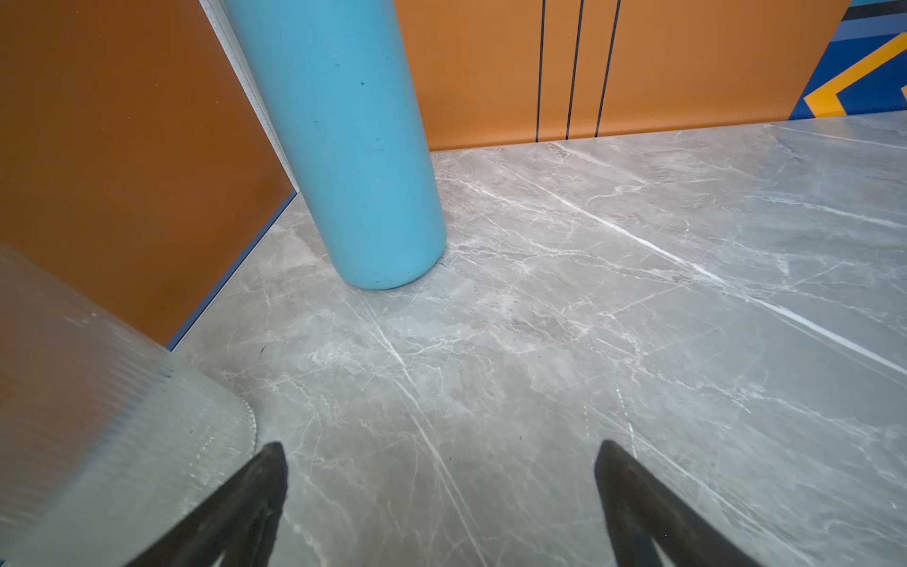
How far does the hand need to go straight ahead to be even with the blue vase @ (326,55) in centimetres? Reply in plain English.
Along the gripper's pointing direction, the blue vase lies ahead of the fingertips by 11.6 centimeters.
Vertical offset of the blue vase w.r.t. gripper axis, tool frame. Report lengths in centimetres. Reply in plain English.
In the gripper's frame, the blue vase sits relative to its pointing line, up or down, at 10.8 centimeters up.
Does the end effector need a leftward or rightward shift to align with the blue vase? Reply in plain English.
The lateral correction needed for the blue vase is to the left.
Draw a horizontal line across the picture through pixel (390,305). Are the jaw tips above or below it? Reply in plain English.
In the picture, the jaw tips are below pixel (390,305).
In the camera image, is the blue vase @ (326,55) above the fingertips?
Yes.
